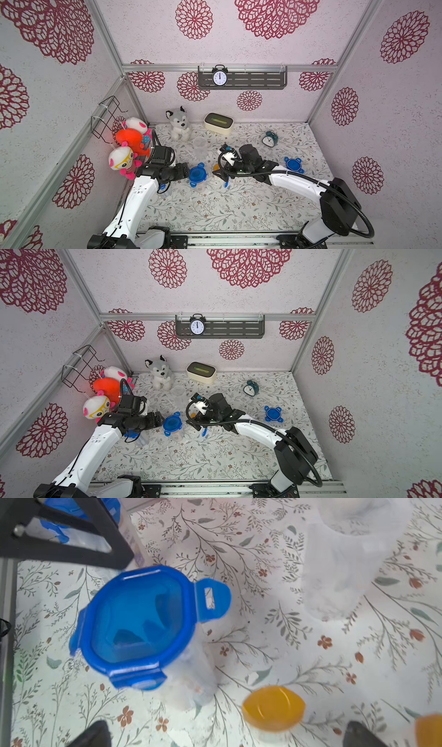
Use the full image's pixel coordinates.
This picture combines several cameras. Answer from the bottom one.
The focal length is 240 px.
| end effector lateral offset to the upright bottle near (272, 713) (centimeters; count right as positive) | 2.8 |
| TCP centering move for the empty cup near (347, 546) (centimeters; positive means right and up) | [9.9, 3.6] |
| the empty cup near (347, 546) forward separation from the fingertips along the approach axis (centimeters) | 13.5 |
